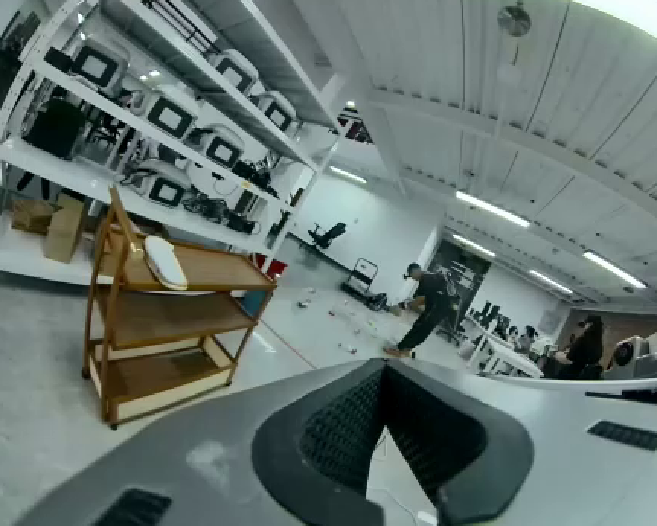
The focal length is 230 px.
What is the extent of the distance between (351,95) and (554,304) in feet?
20.261

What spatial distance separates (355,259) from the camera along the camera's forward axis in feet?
17.934

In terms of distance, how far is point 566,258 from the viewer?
3.040m

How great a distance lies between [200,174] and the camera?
474.4 cm

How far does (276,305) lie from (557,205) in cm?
384.3

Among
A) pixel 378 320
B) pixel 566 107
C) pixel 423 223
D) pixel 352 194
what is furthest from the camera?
pixel 352 194

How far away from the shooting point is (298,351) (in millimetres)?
1899

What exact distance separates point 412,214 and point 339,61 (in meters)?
3.631

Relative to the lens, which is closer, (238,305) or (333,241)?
(238,305)

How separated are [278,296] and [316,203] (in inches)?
152.96

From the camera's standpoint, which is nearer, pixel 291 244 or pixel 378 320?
pixel 378 320

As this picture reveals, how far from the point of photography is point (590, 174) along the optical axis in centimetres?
116.3

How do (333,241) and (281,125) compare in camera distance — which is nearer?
(281,125)

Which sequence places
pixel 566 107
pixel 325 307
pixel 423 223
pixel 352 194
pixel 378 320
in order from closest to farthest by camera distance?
pixel 566 107 < pixel 325 307 < pixel 378 320 < pixel 423 223 < pixel 352 194

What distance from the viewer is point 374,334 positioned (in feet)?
10.307

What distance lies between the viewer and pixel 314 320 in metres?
2.652

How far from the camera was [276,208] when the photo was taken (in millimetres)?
2368

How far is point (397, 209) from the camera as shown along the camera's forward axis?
16.749ft

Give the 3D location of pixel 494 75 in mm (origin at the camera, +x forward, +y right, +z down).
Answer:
(1268, 1328, -1615)

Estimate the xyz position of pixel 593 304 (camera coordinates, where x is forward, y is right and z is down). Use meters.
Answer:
(3.214, 6.104, 1.136)

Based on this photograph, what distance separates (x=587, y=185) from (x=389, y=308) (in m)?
4.187

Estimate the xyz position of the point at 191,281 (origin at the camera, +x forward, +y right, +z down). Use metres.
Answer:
(0.715, -0.438, 0.061)

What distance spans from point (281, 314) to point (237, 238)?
947 millimetres
